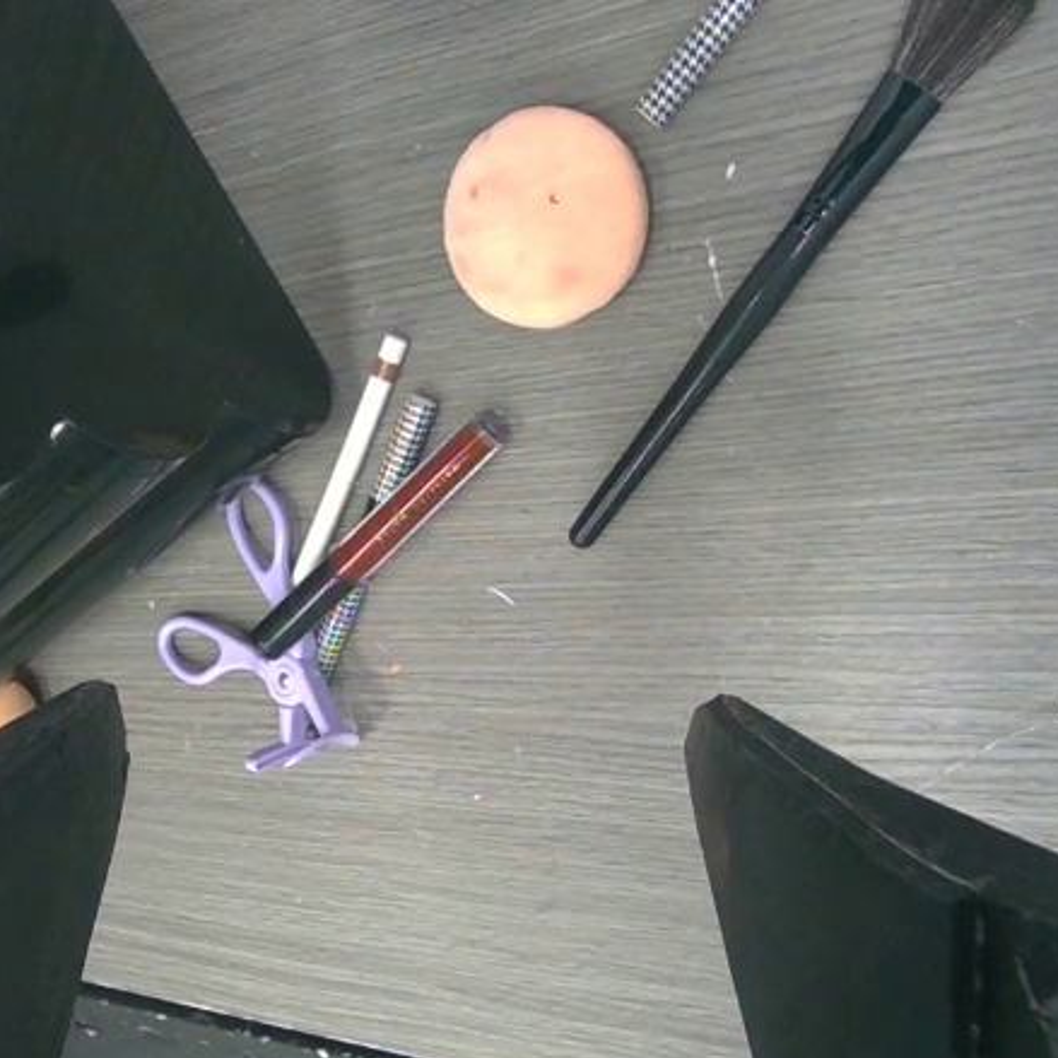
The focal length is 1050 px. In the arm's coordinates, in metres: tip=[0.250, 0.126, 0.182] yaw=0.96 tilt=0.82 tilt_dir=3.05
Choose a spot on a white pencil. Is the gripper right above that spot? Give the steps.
White pencil: at (369, 415)
Spot straight below the gripper: (690, 554)
Gap right in the image ~ -0.102 m
Gap up in the image ~ 0.039 m
Image right, in the arm's axes = (cos(yaw), sin(yaw)) = (cos(0.96), sin(0.96)) = (0.574, 0.819)
Image up, in the arm's axes = (-sin(yaw), cos(yaw)) = (-0.819, 0.574)
Move = gap right * image right + gap up * image up = -0.102 * (0.574, 0.819) + 0.039 * (-0.819, 0.574) = (-0.090, -0.061) m
Target = tip + move = (0.250, 0.126) + (-0.090, -0.061) = (0.160, 0.065) m
Distance to move = sqrt((-0.090)**2 + (-0.061)**2) = 0.109 m
Lined up (within 0.02 m)? 0.109 >= 0.02, so no
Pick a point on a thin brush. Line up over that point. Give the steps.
Thin brush: at (929, 59)
Spot straight below the gripper: (690, 554)
Gap right in the image ~ 0.052 m
Gap up in the image ~ 0.122 m
Image right, in the arm's axes = (cos(yaw), sin(yaw)) = (cos(0.96), sin(0.96)) = (0.574, 0.819)
Image up, in the arm's axes = (-sin(yaw), cos(yaw)) = (-0.819, 0.574)
Move = gap right * image right + gap up * image up = 0.052 * (0.574, 0.819) + 0.122 * (-0.819, 0.574) = (-0.070, 0.113) m
Target = tip + move = (0.250, 0.126) + (-0.070, 0.113) = (0.180, 0.239) m
Distance to move = sqrt((-0.070)**2 + 0.113**2) = 0.133 m
Lined up before moving (within 0.02 m)? 0.133 >= 0.02, so no
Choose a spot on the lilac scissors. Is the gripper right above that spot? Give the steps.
Lilac scissors: at (312, 724)
Spot straight below the gripper: (690, 554)
Gap right in the image ~ -0.124 m
Gap up in the image ~ -0.066 m
Image right, in the arm's axes = (cos(yaw), sin(yaw)) = (cos(0.96), sin(0.96)) = (0.574, 0.819)
Image up, in the arm's axes = (-sin(yaw), cos(yaw)) = (-0.819, 0.574)
Move = gap right * image right + gap up * image up = -0.124 * (0.574, 0.819) + (-0.066) * (-0.819, 0.574) = (-0.017, -0.139) m
Target = tip + move = (0.250, 0.126) + (-0.017, -0.139) = (0.233, -0.013) m
Distance to move = sqrt((-0.017)**2 + (-0.139)**2) = 0.140 m
Lined up (within 0.02 m)? 0.140 >= 0.02, so no
